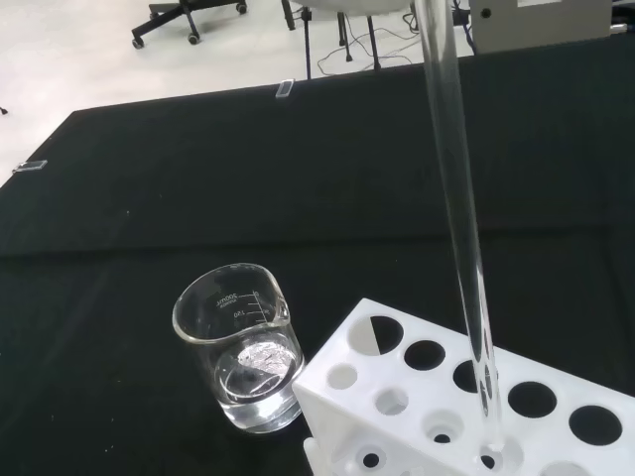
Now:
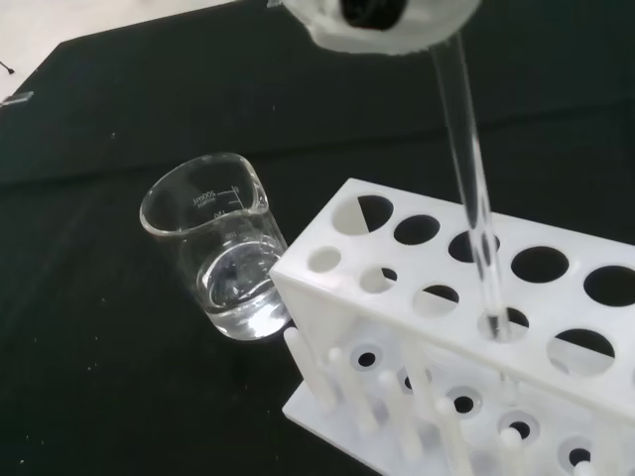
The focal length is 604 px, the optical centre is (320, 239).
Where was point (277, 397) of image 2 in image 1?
out of view
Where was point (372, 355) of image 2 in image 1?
[376, 457]
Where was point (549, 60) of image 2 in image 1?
[533, 178]
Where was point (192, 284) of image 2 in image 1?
[213, 381]
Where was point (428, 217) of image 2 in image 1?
[434, 343]
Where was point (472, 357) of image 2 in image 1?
out of view
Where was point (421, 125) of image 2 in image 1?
[418, 230]
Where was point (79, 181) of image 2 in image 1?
[93, 258]
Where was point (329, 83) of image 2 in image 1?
[334, 180]
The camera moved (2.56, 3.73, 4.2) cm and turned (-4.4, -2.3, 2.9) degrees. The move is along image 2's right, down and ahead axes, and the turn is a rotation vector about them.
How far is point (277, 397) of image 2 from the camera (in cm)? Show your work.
Same point in image 1: out of view, so can't triangulate
Depth by eye ≈ 34.5 cm
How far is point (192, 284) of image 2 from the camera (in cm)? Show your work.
Same point in image 1: (213, 381)
Lens distortion: small
With the camera's turn undone = (213, 381) rotated by (4.4, 2.3, -2.9) degrees = (245, 337)
Parallax in x = 245 − 192 = 53 px
Pixels from centre = 245 − 320 = -75 px
Depth = (focal length × move right − pixels from centre × move ahead) ÷ parallax = (604 × 2.56 − (-75) × 4.2) ÷ 53 = (1546.24 − (-315)) ÷ 53 = 1861.24 ÷ 53 = 35.1 cm
